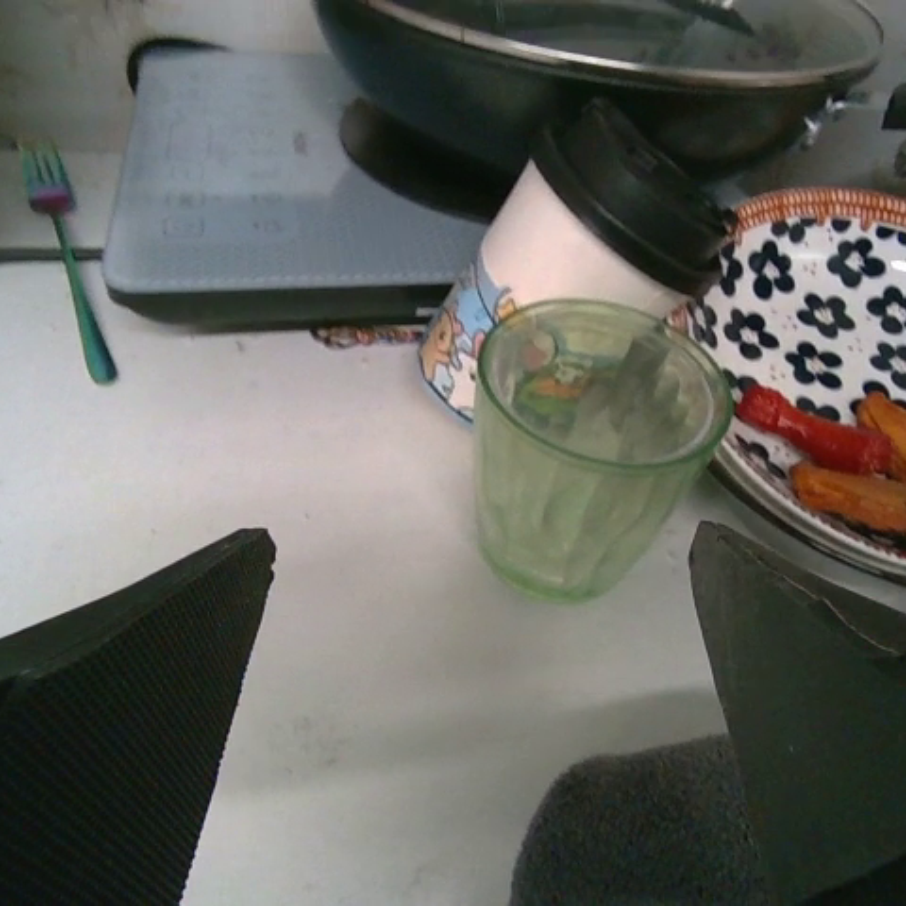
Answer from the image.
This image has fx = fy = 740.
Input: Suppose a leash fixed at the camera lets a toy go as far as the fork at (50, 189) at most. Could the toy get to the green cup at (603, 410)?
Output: yes
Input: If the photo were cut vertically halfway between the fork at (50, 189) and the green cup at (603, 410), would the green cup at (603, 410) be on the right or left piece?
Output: right
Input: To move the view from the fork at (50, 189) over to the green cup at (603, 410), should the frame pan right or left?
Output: right
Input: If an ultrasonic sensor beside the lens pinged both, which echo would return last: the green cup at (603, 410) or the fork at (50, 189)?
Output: the fork
